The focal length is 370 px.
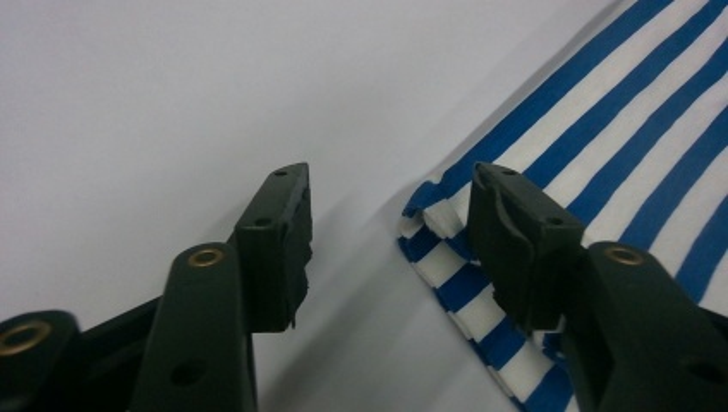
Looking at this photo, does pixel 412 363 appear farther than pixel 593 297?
Yes

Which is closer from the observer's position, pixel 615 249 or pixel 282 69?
pixel 615 249

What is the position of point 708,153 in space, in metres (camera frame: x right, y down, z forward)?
(0.133, -0.020, 0.143)

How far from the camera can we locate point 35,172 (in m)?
0.114

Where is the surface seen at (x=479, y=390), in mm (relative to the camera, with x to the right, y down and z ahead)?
(33, 52, 105)

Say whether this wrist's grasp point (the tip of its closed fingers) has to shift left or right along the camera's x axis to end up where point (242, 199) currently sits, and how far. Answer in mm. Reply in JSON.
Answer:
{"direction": "left", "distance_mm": 48}

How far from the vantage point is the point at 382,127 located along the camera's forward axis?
0.440 ft

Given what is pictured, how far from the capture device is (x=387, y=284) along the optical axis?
0.114 metres

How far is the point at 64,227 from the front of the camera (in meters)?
0.109

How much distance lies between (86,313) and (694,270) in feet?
0.589

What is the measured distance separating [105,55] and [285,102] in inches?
2.64

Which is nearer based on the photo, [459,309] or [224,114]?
[459,309]

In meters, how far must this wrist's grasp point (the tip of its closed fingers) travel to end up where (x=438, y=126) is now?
0.044

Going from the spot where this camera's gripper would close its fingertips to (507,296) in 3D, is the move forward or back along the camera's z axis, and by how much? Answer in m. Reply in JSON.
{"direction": "back", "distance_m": 0.030}

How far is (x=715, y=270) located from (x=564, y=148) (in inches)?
2.31

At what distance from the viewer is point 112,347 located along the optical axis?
60 mm

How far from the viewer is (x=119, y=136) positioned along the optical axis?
12.2 centimetres

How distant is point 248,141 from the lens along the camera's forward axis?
4.98 inches

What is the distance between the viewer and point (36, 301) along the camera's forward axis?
0.101m

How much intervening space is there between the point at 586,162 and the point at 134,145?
152mm

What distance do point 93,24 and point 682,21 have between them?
0.248 metres

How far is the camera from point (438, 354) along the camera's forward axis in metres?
0.108

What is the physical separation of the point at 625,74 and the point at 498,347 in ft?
0.416

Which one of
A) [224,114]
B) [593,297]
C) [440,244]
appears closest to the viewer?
[593,297]

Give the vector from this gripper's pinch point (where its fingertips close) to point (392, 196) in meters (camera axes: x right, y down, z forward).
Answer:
(0.000, -0.005, 0.013)

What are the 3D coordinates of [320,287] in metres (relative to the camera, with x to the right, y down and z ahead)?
(-0.013, 0.024, 0.111)

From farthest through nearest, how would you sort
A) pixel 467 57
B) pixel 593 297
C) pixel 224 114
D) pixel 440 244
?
pixel 467 57, pixel 224 114, pixel 440 244, pixel 593 297
